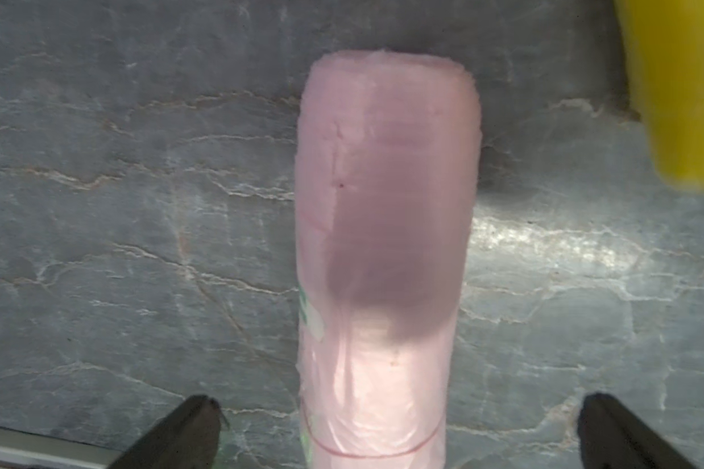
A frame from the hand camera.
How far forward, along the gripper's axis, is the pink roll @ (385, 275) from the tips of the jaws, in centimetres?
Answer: 1.4 centimetres.
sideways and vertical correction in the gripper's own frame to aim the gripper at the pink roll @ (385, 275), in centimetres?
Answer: Left by 0.1 centimetres / up by 3.0 centimetres.
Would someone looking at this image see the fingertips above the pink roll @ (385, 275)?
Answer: No.
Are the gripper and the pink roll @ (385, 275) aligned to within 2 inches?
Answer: yes
